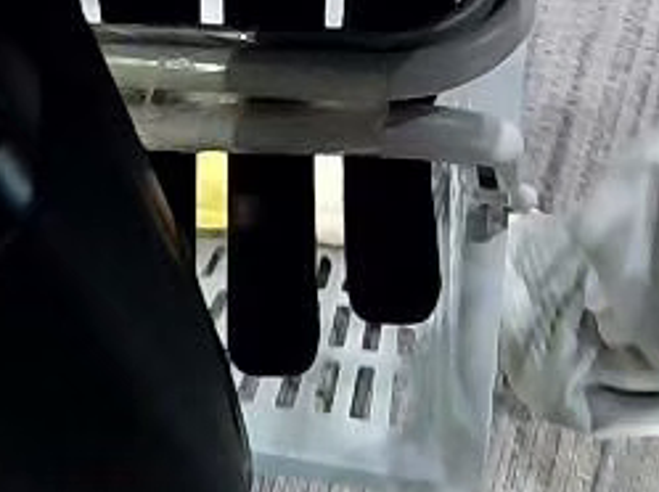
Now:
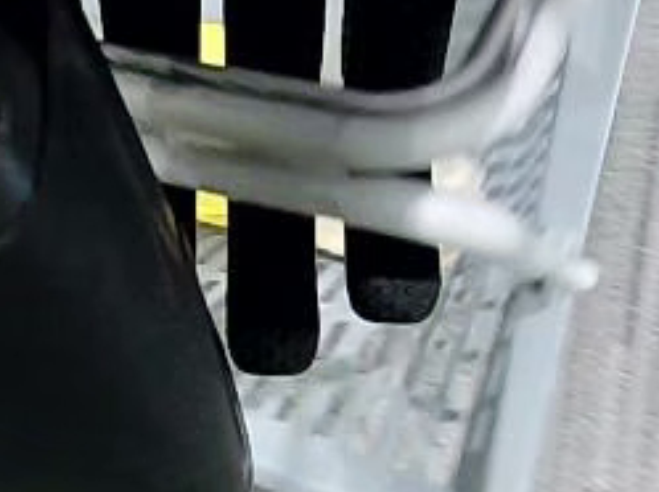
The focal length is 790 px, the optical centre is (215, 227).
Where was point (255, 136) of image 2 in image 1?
moved
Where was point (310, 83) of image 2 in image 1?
moved
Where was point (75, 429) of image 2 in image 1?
on the gripper
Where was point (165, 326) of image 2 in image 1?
on the gripper
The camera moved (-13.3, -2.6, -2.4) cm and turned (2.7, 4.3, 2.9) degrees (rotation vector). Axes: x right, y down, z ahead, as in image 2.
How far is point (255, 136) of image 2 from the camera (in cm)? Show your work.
In image 1: it moved, so can't triangulate
Depth by eye ≈ 10.4 cm
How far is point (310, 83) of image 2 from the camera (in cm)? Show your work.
In image 1: it moved, so can't triangulate
Depth by eye ≈ 10.4 cm
